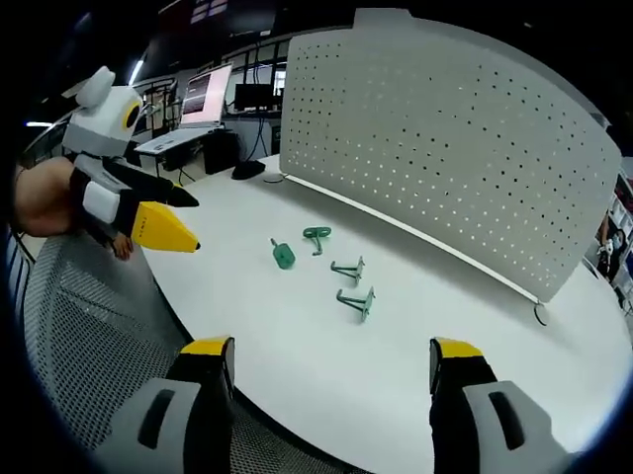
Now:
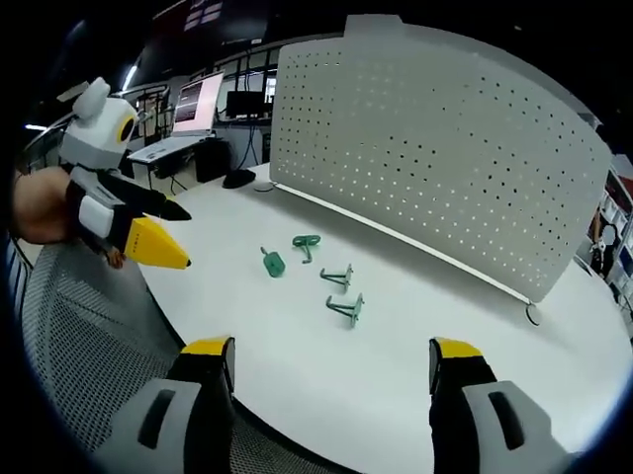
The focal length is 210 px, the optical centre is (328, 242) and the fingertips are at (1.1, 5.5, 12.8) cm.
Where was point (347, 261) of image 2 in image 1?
[358, 253]
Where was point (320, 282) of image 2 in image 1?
[331, 275]
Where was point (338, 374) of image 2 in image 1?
[347, 369]
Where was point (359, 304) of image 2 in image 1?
[370, 298]
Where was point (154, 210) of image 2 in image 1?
[161, 197]
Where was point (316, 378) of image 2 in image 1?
[323, 372]
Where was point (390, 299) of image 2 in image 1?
[400, 293]
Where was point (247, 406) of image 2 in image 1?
[252, 399]
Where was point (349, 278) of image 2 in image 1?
[360, 272]
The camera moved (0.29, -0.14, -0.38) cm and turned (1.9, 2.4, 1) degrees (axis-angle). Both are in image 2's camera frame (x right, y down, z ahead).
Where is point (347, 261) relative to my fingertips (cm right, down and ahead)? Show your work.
In image 1: (358, 253)
Lens distortion: small
With the camera's turn undone = (358, 253) rotated by (-1.9, -2.4, -1) degrees = (349, 259)
Shift in x = 349 − 347 = 2 px, too small to triangulate
Estimated depth ≈ 32.2 cm
Right of the camera = (x − centre x) × depth ÷ focal length = (347 − 328) × 32.2 ÷ 210 = 2.9 cm
Down from the camera = (y − centre y) × depth ÷ focal length = (261 − 242) × 32.2 ÷ 210 = 2.9 cm
Offset = (right, down, depth) − fingertips = (2.9, 2.9, 32.2) − (1.1, 5.5, 12.8) = (1.8, -2.6, 19.4) cm
If I closed now, would that point be between the fingertips? no
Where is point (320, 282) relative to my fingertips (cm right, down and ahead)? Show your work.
In image 1: (331, 275)
Lens distortion: small
With the camera's turn undone = (331, 275) rotated by (-1.9, -2.4, -1) degrees = (323, 282)
Shift in x = 323 − 320 = 3 px, too small to triangulate
Estimated depth ≈ 27.9 cm
Right of the camera ≈ -1.0 cm
Down from the camera ≈ 5.5 cm
Offset = (right, down, depth) − fingertips = (-1.0, 5.5, 27.9) − (1.1, 5.5, 12.8) = (-2.1, 0.0, 15.1) cm
If I closed now, would that point be between the fingertips? no
